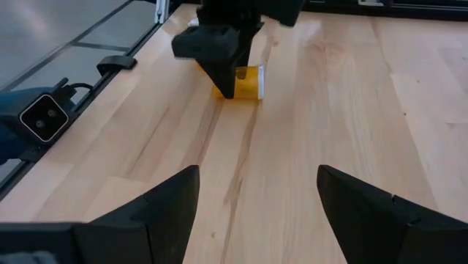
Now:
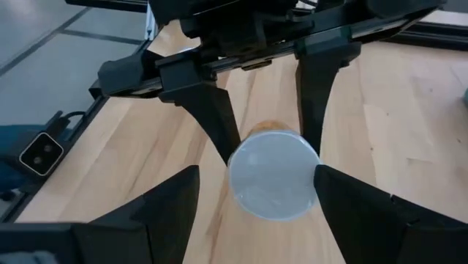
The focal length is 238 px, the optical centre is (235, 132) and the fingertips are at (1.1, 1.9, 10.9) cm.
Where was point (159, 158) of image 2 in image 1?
[171, 126]
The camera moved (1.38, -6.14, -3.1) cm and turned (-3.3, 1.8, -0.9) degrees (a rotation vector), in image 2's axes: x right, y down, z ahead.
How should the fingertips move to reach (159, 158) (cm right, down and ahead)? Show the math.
Same point in image 1: (171, 126)
Lens distortion: small
With the camera's turn undone = (171, 126) rotated by (3.3, -1.8, 0.9) degrees = (163, 111)
Shift in y = 111 - 158 = -47 px
Pixels from centre = 111 - 132 = -21 px
Depth = (focal length * move down - pixels from centre * move ahead) / shift = (238 * (-6.14) - (-21) * (-3.1)) / (-47) = (-1461.32 - 65.1) / (-47) = -1526.42 / (-47) = 32.5 cm
Right of the camera = (x - centre x) * depth / focal length = (159 - 235) * 32.5 / 238 = -10.4 cm
Down from the camera = (y - centre y) * depth / focal length = (158 - 132) * 32.5 / 238 = 3.6 cm
From the fingertips = (right, down, depth) - fingertips = (-10.4, 3.6, 32.5) - (1.1, 1.9, 10.9) = (-11.5, 1.7, 21.6) cm
Between the fingers? no
